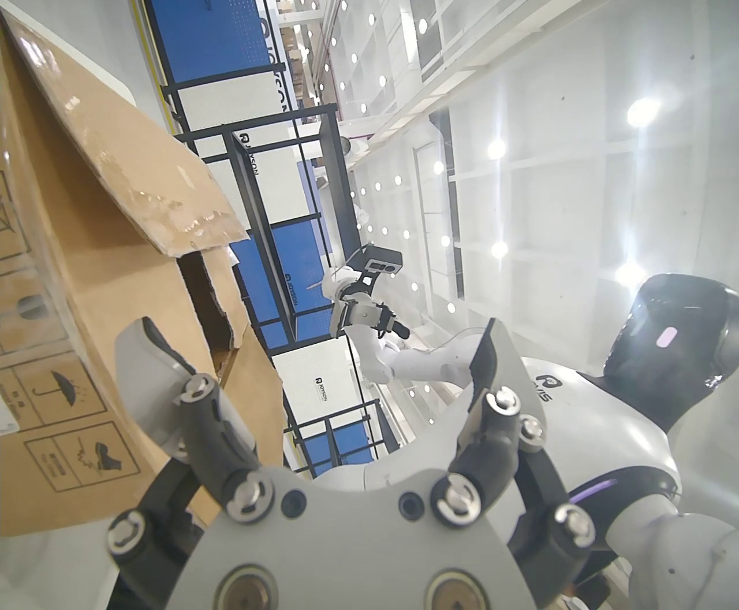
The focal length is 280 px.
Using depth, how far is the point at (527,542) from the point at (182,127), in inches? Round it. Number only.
137
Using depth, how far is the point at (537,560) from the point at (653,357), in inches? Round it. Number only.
23
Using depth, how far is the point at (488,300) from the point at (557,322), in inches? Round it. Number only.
46
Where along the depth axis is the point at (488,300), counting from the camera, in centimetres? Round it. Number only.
517
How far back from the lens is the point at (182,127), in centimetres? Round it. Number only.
253
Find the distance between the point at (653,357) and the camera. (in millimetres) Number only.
416
